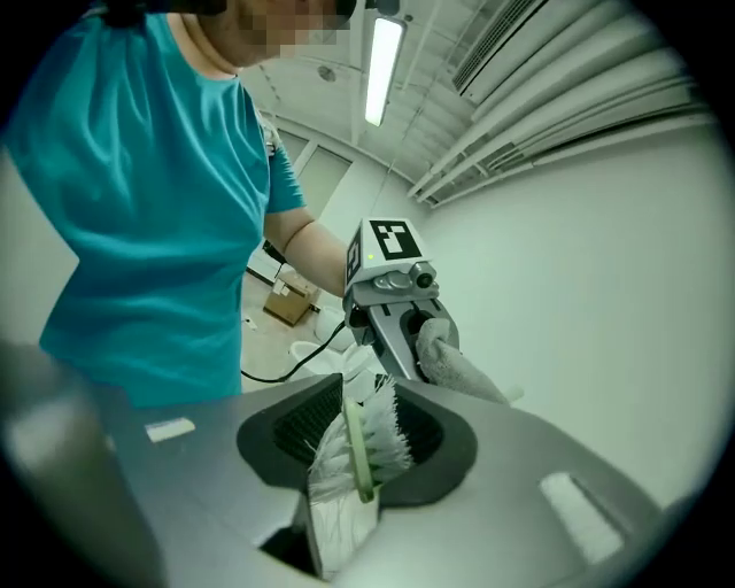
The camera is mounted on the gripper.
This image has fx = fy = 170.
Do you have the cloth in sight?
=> Yep
